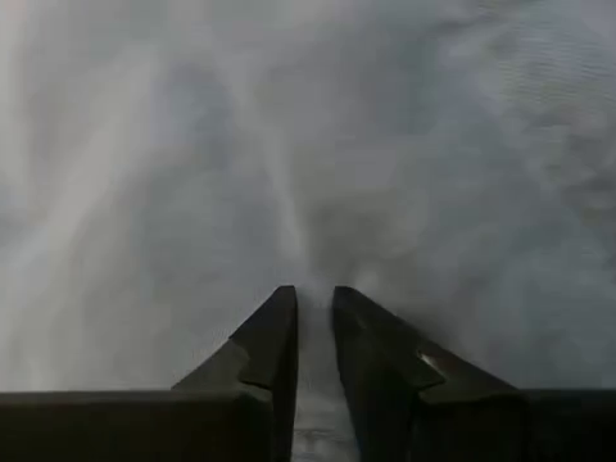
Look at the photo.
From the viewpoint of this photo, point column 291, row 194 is 116 millimeters away.
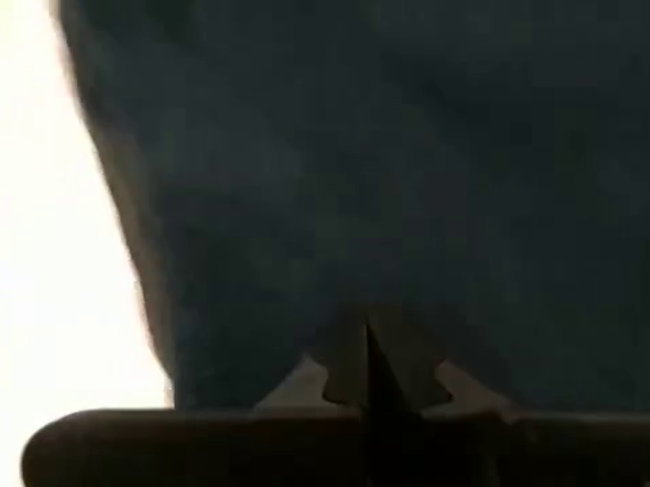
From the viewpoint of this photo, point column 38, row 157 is 253 millimeters away.
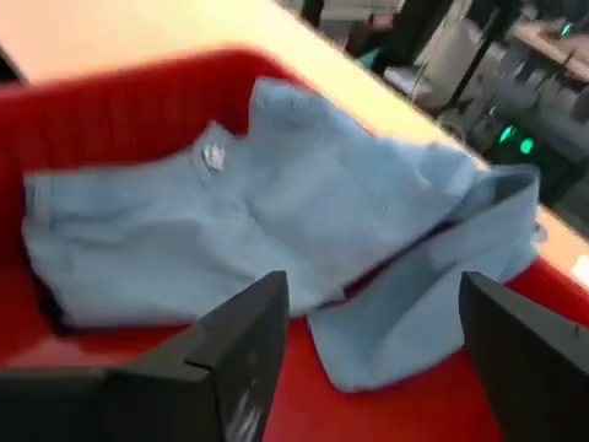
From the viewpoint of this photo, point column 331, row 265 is 465 millimeters away.
